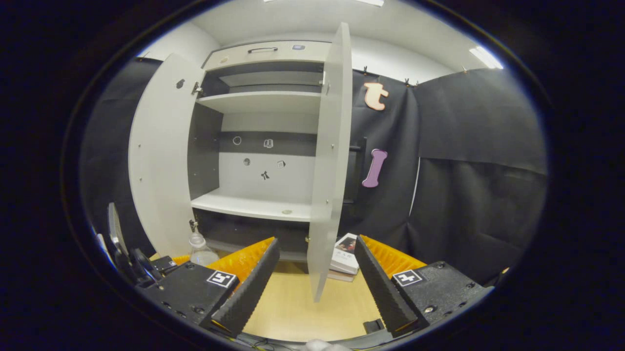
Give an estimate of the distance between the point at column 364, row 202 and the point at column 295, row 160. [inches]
Approximately 25.2 in.

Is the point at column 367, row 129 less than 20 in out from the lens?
No.

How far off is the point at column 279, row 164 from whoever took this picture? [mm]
Approximately 697 mm.

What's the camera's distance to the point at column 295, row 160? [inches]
Approximately 27.3 in.

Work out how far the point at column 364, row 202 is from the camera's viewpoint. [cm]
Approximately 105.4 cm.

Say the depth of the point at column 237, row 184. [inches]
Approximately 28.1 in.

